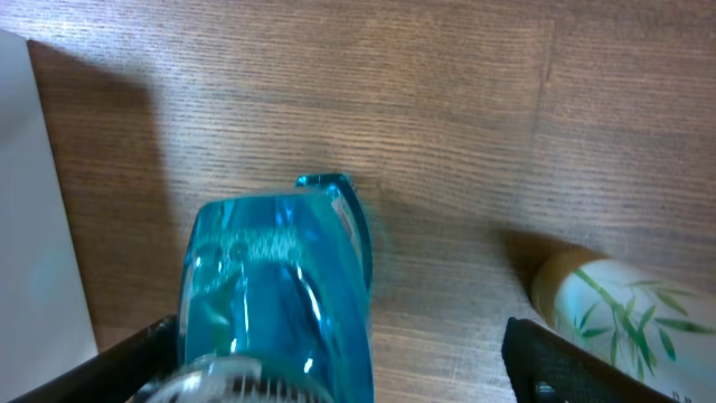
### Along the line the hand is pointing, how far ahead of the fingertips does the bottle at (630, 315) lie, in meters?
0.031 meters.

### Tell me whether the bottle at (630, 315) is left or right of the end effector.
Right.

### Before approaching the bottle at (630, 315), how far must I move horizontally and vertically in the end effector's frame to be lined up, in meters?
0.100 meters right, then 0.021 meters down.

